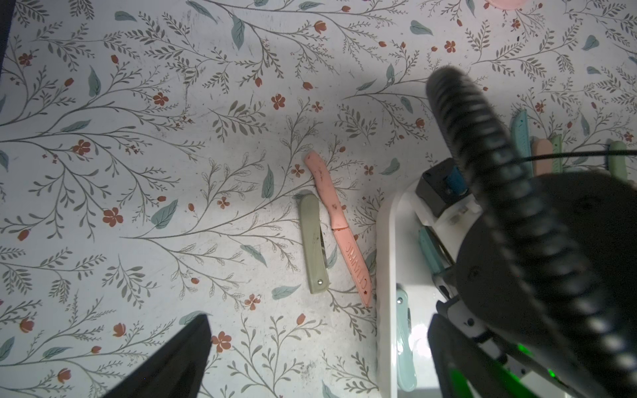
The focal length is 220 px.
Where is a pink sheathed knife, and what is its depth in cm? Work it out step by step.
Location: (340, 227)
Edges: (310, 151), (371, 302)
Span in the image = √((371 - 310)² + (302 - 151)²) = 163 px
True span ≈ 17.0 cm
Distance from the camera = focal length · true span / span in the image = 220 · 17.0 / 163 = 22.9 cm
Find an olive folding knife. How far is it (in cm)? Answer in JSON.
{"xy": [313, 244], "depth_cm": 24.0}
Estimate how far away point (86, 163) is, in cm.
23.2
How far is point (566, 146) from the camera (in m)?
0.299
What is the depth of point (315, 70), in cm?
27.0
